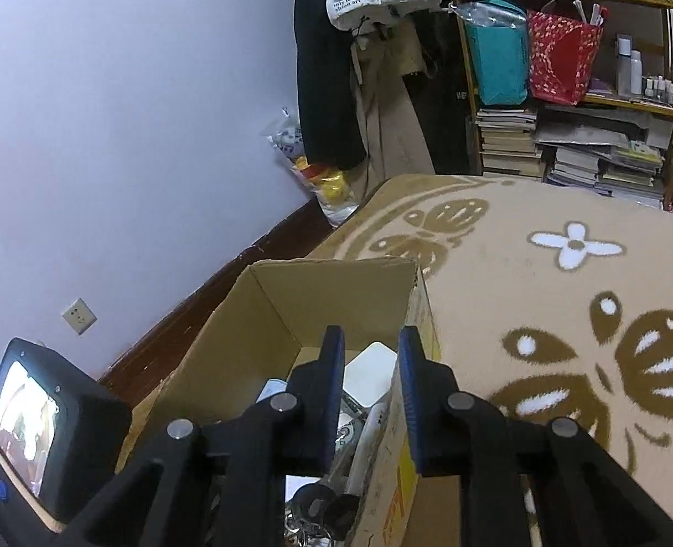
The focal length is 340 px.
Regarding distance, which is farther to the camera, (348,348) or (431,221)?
(431,221)

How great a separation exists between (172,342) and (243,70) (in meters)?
0.923

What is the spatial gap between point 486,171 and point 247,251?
34.28 inches

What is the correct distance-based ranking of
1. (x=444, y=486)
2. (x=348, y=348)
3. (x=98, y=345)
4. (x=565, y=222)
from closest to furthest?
(x=444, y=486)
(x=348, y=348)
(x=565, y=222)
(x=98, y=345)

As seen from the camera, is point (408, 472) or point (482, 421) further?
point (408, 472)

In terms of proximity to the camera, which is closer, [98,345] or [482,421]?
[482,421]

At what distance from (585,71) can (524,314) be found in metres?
0.788

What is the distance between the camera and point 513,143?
0.888 m

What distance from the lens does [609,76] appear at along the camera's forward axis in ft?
2.124

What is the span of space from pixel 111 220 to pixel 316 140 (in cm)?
67.1

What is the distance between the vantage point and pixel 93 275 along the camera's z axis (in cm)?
82.4

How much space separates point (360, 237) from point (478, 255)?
0.570ft

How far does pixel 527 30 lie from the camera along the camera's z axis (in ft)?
2.025

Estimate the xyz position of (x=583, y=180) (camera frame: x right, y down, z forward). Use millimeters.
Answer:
(760, -281, 829)

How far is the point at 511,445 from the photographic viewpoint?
57 millimetres

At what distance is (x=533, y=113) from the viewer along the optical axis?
0.795 metres

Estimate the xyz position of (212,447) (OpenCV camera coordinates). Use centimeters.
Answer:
(-3.0, 4.1, 6.9)

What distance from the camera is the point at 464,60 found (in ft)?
2.723

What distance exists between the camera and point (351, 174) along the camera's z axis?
3.575 ft

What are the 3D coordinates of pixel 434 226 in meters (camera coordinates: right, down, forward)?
(0.126, -0.061, 0.426)

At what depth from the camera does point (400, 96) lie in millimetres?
925

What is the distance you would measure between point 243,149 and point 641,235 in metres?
1.086

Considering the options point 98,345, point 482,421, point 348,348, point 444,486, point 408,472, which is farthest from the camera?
point 98,345
